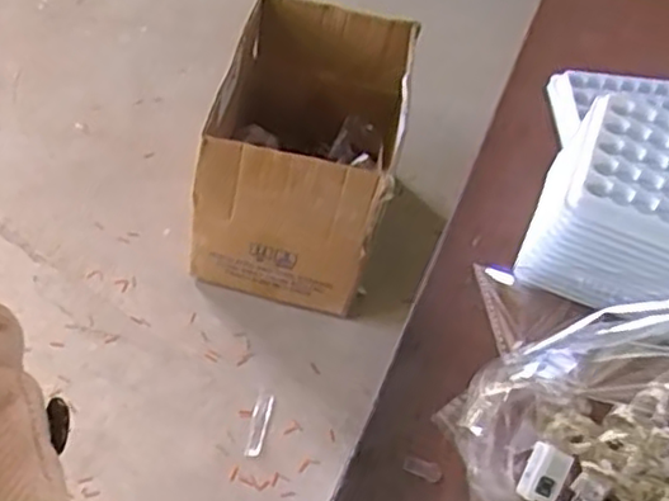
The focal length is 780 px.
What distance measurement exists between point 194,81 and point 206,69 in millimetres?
47

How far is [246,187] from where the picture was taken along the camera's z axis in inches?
44.48

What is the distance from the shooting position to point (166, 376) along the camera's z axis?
1175mm

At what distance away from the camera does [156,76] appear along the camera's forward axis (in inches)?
62.81

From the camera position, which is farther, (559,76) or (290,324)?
(290,324)

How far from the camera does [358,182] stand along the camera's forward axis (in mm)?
1074

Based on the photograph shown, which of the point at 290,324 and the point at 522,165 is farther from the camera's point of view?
the point at 290,324

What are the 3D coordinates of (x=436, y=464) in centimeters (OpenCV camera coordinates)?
(4.8, 10.4, 38.1)

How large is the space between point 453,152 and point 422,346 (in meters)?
1.190

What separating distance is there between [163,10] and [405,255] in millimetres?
781

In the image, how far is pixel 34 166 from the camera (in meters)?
1.403

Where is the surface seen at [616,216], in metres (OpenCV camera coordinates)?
(0.138, -0.015, 0.421)

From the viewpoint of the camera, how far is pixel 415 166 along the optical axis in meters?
1.556

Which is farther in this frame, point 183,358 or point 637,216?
point 183,358

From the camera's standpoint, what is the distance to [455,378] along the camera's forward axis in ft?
1.342

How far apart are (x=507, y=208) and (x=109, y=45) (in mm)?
1328

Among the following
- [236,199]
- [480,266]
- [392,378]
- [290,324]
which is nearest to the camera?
[392,378]

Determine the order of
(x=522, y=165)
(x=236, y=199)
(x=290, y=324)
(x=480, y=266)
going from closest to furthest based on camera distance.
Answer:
(x=480, y=266) < (x=522, y=165) < (x=236, y=199) < (x=290, y=324)

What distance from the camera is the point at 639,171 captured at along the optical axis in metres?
0.433

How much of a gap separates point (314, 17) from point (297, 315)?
483 millimetres

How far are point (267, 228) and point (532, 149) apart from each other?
663 mm

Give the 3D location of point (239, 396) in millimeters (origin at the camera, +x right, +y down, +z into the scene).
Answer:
(-147, 223, 1170)

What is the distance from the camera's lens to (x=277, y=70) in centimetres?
137.7
